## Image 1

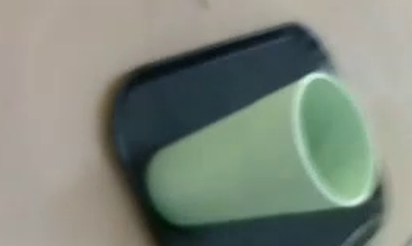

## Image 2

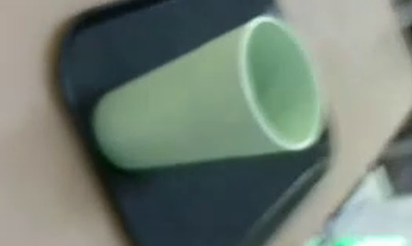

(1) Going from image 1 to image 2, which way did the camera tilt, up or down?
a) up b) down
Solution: b)
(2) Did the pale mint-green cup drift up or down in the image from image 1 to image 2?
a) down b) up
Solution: b)
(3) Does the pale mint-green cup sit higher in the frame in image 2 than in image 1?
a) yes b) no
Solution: a)
